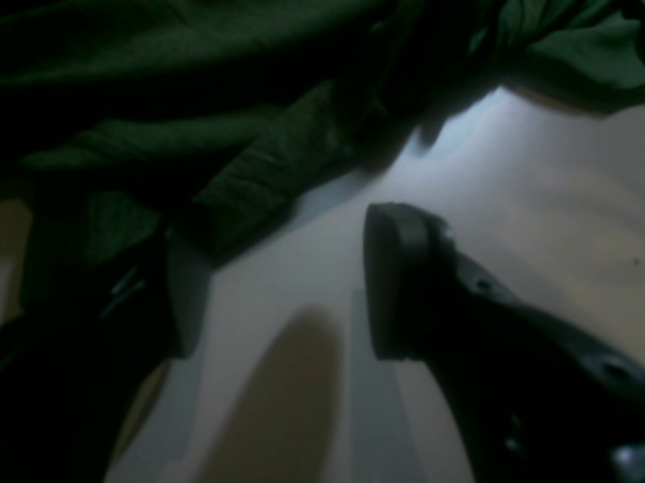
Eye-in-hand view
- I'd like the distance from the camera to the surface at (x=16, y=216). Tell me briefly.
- Seen from the camera, the surface at (x=16, y=216) lies at a depth of 11.9 cm.
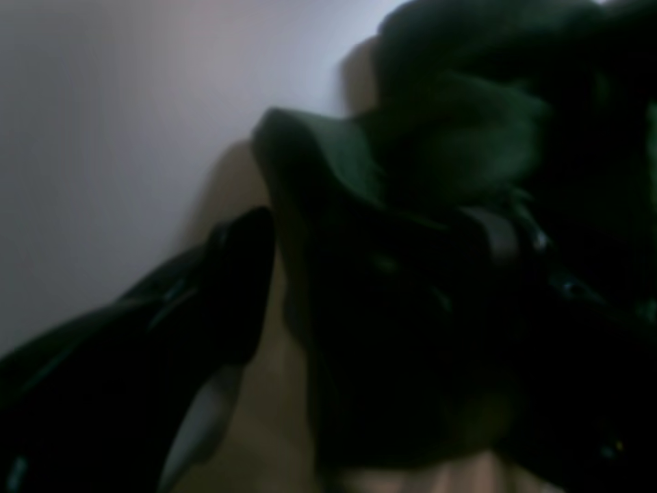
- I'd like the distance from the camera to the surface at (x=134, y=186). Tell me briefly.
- Seen from the camera, the surface at (x=134, y=186) lies at a depth of 13.6 cm.
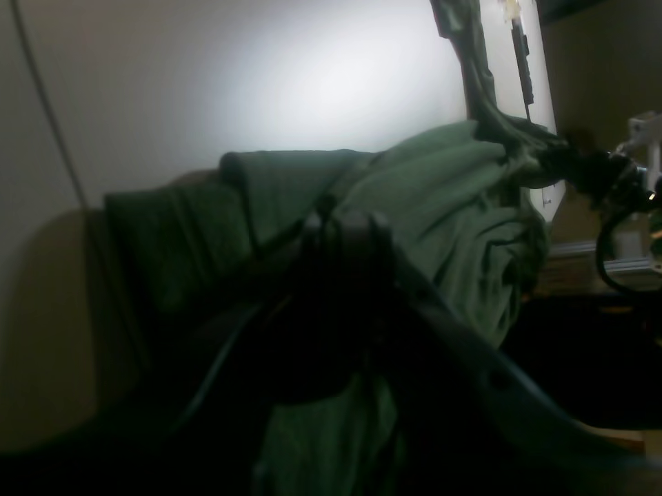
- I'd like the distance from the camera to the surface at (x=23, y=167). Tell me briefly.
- Seen from the camera, the surface at (x=23, y=167) lies at a depth of 10.4 cm.
